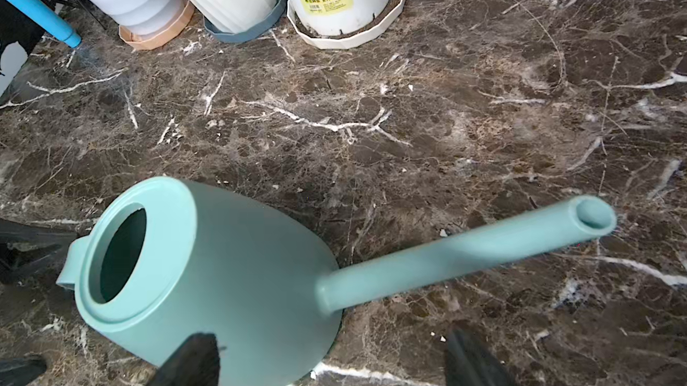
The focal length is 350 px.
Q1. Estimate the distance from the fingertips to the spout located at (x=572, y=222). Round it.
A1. roughly 14 centimeters

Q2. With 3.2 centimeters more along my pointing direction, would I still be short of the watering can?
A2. yes

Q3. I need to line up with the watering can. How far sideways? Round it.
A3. left: 7 centimeters

